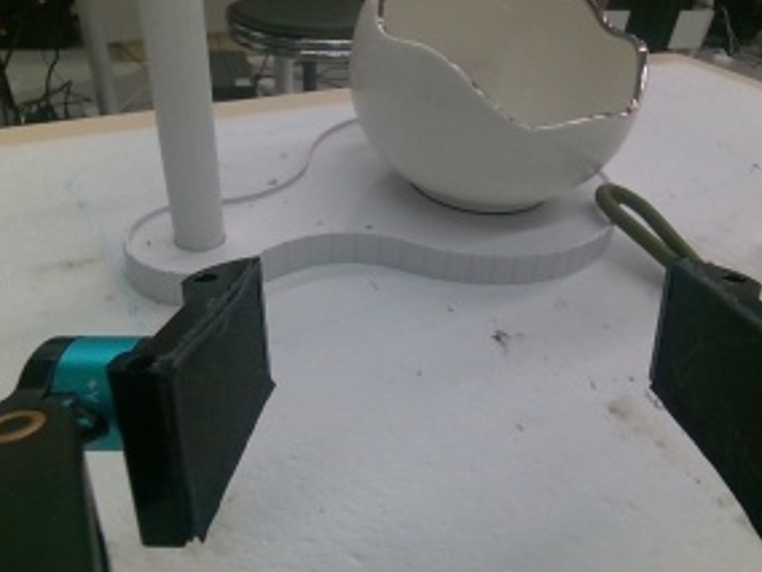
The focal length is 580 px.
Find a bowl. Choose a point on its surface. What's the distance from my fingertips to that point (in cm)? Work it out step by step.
Where the fingertips would meet: pixel (460, 328), depth ≈ 11.4 cm
Bowl: pixel (505, 81), depth ≈ 32.3 cm
Ahead = object depth - fingertip depth = 32.3 - 11.4 = 20.9 cm
Right of the fingertips ≈ 4.3 cm
Down from the fingertips ≈ -12.3 cm
Distance = √(ahead² + right² + down²) = √(20.9² + 4.3² + (-12.3)²) = 24.6 cm
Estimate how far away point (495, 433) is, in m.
0.194
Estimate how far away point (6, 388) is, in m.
0.186
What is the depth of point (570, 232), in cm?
28.2
